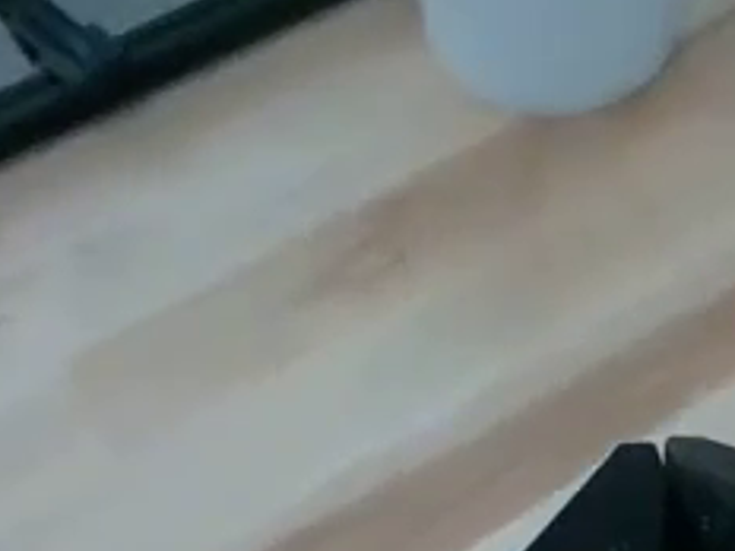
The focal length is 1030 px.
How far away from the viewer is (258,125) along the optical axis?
1.288 feet

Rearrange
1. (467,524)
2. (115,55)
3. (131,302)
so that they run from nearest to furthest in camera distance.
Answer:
(467,524), (131,302), (115,55)

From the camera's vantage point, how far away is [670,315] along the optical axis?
32.2 centimetres

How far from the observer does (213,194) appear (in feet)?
1.229

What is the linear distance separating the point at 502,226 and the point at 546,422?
3.00 inches

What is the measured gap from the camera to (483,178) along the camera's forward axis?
36.4 cm

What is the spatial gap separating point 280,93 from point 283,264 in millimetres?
83

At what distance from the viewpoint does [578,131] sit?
37.0 cm

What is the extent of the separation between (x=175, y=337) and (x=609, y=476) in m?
0.265

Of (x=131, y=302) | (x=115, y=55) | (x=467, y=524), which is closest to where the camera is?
(x=467, y=524)

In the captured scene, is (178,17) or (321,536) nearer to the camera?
(321,536)

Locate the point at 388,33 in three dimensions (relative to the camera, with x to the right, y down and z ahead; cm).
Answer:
(1.0, -9.6, 41.4)

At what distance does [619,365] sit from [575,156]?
0.287 feet

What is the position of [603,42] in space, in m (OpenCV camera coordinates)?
(0.084, -0.083, 0.358)

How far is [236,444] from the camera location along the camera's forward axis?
31.6cm

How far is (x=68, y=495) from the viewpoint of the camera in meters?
0.315

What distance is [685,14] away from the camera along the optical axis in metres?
0.398

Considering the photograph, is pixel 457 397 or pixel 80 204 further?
pixel 80 204

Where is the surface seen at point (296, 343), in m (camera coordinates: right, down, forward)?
(-0.021, 0.022, 0.334)

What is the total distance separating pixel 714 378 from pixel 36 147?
0.259m

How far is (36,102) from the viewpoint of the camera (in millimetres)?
409

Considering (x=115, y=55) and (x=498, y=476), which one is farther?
(x=115, y=55)

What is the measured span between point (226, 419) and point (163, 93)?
0.149 meters
